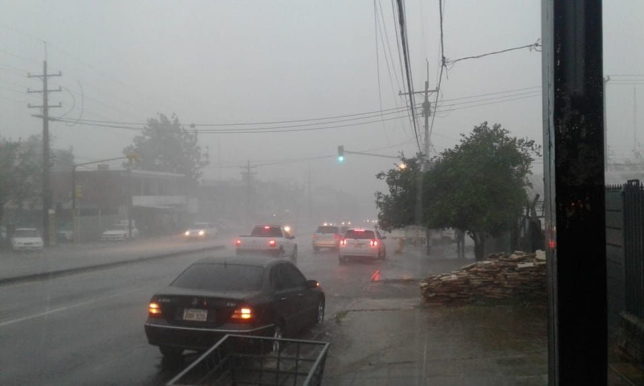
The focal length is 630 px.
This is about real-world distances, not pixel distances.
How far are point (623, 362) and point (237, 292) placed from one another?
4781mm

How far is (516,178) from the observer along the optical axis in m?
22.2

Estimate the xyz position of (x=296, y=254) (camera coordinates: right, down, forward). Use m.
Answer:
(-1.16, 2.77, 28.58)

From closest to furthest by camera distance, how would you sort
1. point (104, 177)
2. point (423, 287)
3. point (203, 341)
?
point (203, 341) < point (423, 287) < point (104, 177)

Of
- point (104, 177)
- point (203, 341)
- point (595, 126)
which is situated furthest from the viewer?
point (104, 177)

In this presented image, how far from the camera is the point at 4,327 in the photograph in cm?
1102

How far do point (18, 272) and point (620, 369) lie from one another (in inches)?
826

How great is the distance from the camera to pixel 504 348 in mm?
8445

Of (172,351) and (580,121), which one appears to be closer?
(580,121)

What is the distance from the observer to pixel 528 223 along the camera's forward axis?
20.3 m

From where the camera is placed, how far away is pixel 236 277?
8.98 m

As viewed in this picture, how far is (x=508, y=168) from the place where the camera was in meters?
22.0

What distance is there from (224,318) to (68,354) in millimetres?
2497

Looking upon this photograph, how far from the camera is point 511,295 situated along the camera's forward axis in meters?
12.2

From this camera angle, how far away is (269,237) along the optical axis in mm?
26094

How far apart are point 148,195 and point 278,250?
46792 millimetres

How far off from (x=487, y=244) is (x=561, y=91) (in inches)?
1048

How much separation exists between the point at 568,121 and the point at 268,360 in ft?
9.76

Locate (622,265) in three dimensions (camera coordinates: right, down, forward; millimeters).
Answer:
(3750, 900, 7895)

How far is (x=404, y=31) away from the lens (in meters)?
11.0

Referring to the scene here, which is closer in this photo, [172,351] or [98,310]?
[172,351]

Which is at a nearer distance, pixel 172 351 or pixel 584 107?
pixel 584 107

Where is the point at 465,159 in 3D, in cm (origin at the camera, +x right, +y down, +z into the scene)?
(505, -116, 2228)
